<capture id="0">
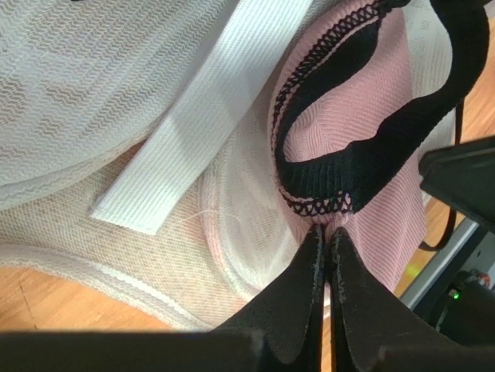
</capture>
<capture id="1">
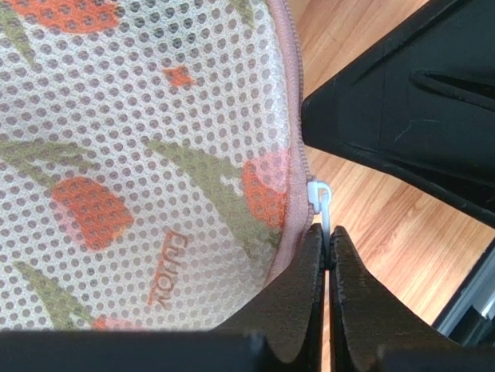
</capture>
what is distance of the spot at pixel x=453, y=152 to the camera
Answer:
around 0.108m
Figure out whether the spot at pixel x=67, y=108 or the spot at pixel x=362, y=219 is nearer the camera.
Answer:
the spot at pixel x=67, y=108
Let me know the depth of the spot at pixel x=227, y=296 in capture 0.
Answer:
around 0.227m
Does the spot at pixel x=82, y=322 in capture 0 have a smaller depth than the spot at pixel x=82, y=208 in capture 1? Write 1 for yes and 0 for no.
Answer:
0
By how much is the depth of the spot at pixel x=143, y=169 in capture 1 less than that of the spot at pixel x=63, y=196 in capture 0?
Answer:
0.023m
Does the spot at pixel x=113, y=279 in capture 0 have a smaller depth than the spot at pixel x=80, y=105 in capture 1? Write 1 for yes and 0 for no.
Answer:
0
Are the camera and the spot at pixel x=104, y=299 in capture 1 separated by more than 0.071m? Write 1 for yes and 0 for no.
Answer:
1
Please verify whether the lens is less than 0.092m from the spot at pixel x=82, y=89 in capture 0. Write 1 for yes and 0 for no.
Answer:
0
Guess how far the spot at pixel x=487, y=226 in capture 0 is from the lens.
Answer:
around 0.187m
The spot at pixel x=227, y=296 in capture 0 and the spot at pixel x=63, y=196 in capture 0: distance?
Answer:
around 0.091m
